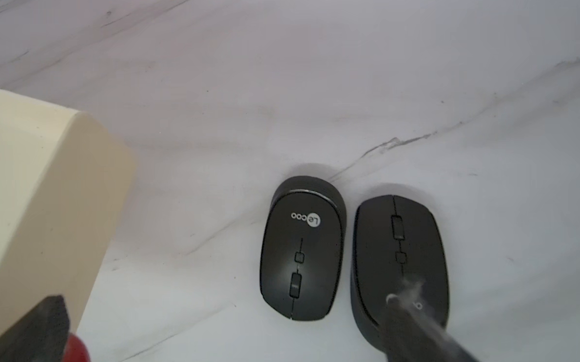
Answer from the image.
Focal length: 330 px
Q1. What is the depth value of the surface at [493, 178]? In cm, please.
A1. 28.4

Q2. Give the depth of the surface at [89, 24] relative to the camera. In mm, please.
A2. 339

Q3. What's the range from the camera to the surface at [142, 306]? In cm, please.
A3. 27.9

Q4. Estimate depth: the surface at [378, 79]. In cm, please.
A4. 30.4

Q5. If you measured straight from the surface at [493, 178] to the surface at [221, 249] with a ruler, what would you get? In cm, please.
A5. 21.6

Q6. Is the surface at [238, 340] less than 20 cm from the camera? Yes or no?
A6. No

